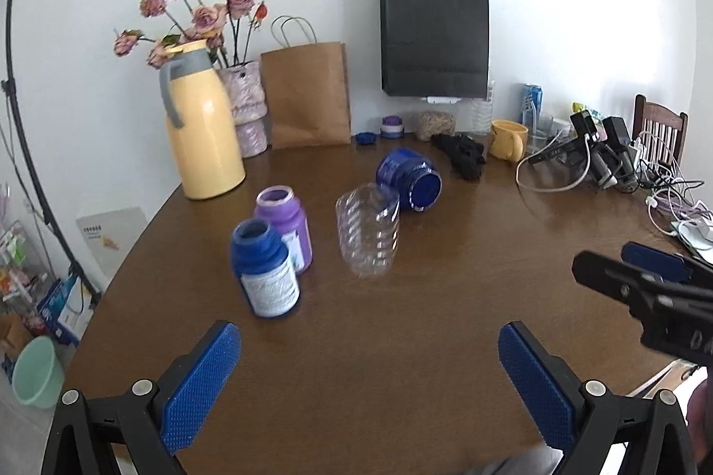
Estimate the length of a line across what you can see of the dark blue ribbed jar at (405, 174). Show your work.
True span: about 10.3 cm
Endpoints: (387, 154), (432, 204)
Span in pixels = sqrt((432 - 387)^2 + (204 - 154)^2) = 67 px
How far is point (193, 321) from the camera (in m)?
0.306
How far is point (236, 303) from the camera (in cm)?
33.1
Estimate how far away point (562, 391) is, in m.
0.062
